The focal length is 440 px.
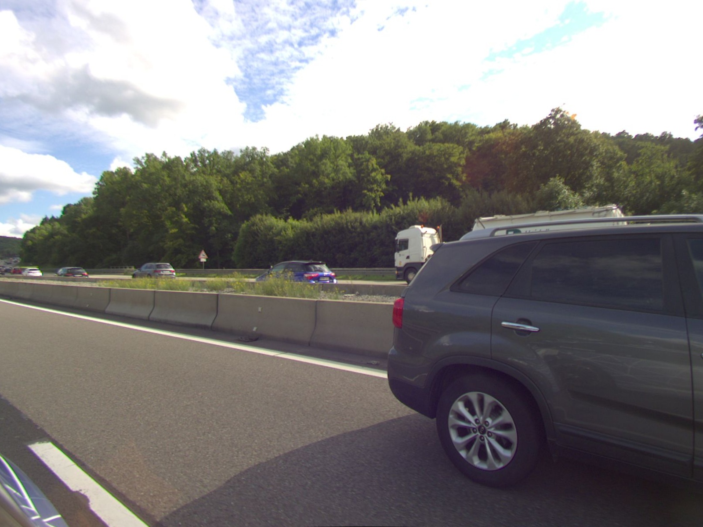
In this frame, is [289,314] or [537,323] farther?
[289,314]

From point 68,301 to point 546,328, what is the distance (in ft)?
66.6

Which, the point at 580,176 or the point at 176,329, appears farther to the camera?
the point at 580,176

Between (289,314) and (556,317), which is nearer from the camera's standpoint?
(556,317)

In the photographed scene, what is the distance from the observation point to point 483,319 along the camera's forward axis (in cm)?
282

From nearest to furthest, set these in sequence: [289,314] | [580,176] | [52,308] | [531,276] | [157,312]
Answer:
[531,276], [289,314], [157,312], [52,308], [580,176]

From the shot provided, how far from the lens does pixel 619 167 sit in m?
42.2

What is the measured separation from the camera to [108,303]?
15398mm

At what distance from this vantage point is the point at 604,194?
41244mm

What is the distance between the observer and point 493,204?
134 feet

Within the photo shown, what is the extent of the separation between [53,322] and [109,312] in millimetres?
1759

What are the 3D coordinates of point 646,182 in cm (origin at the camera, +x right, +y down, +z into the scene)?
(2815, -756, 4097)

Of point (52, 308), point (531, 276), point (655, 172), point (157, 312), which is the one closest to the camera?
point (531, 276)

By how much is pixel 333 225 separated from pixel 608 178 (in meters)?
28.8

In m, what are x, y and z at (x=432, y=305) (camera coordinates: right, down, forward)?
(0.59, 0.30, 3.16)

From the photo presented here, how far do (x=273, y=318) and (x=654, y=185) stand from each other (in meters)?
44.7

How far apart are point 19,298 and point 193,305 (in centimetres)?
1856

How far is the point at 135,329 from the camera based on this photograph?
11.3 meters

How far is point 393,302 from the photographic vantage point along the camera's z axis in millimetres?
3421

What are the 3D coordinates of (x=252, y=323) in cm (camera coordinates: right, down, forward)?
(-212, 126, 953)

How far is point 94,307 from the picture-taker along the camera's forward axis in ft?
53.1

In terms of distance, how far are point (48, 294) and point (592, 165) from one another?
142ft

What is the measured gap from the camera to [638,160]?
136 feet
